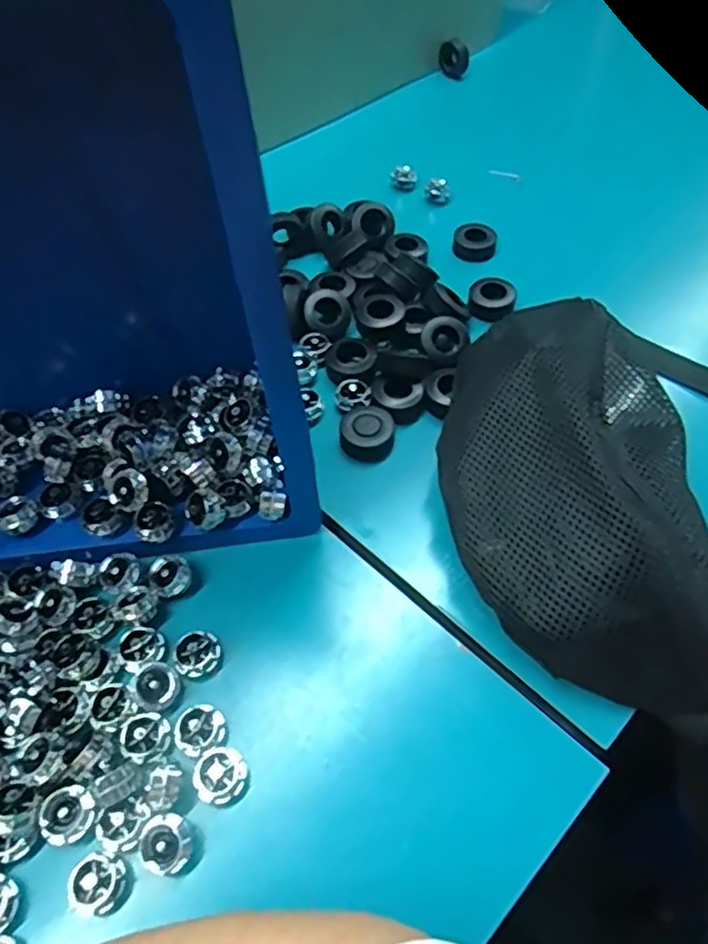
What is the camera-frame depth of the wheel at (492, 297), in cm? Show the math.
Edges: (467, 300), (516, 300)
Actual span across the view ≈ 3.8 cm
Span in pixels = 516 - 467 = 49 px
Focal length ≈ 670 px
Distance = focal length * actual span / span in pixels = 670 * 3.8 / 49 = 52.0 cm
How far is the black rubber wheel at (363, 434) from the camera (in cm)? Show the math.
Edges: (368, 406), (368, 463)
Actual span across the view ≈ 3.9 cm
Span in pixels = 463 - 406 = 57 px
Distance = focal length * actual span / span in pixels = 670 * 3.9 / 57 = 45.8 cm
